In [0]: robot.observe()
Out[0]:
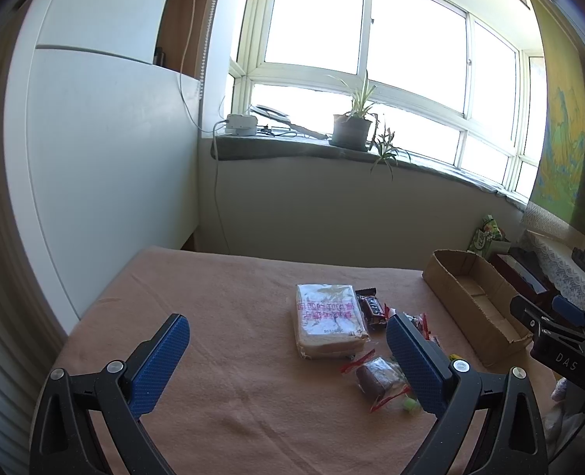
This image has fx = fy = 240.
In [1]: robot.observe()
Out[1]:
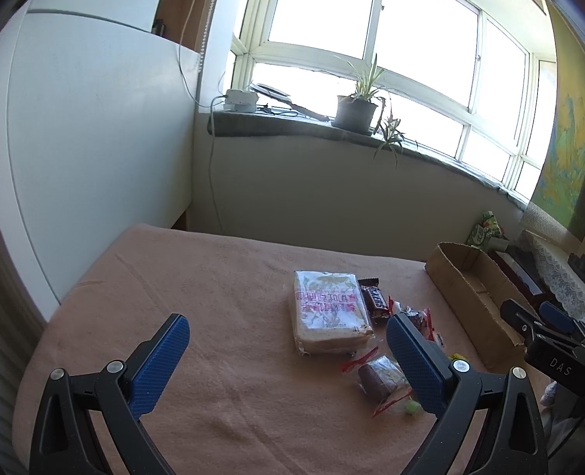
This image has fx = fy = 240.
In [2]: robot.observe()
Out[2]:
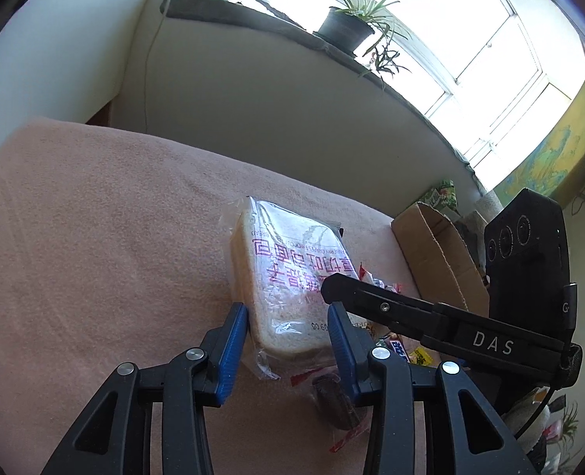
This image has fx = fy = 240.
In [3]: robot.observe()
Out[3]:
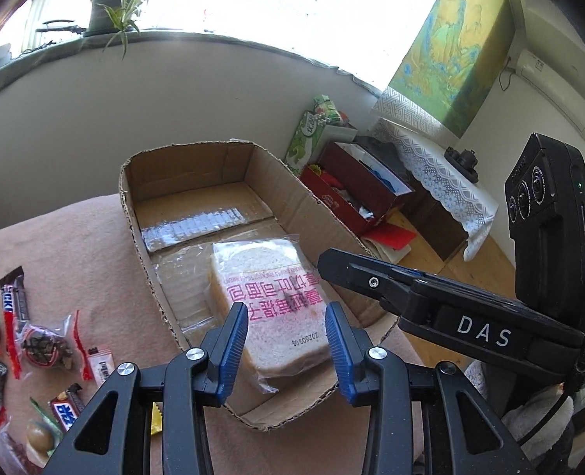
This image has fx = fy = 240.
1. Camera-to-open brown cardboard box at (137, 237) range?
around 146 millimetres
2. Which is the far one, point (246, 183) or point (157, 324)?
point (246, 183)
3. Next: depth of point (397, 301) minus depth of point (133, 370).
around 30 millimetres
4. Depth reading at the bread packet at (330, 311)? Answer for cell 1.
around 252 millimetres
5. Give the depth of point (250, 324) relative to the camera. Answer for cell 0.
around 314 millimetres
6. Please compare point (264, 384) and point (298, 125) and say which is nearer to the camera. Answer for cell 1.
point (264, 384)
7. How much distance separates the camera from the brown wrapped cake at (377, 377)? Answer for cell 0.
around 211 millimetres
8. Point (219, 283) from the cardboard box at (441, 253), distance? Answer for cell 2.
around 266 millimetres
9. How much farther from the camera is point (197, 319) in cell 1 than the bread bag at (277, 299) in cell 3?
96 millimetres
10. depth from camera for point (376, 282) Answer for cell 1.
around 352 millimetres
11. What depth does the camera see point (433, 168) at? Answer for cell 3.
around 871 millimetres
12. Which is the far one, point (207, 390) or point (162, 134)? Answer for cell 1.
point (162, 134)
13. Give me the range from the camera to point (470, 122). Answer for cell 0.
around 1315 millimetres
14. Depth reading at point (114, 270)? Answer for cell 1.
around 292 millimetres
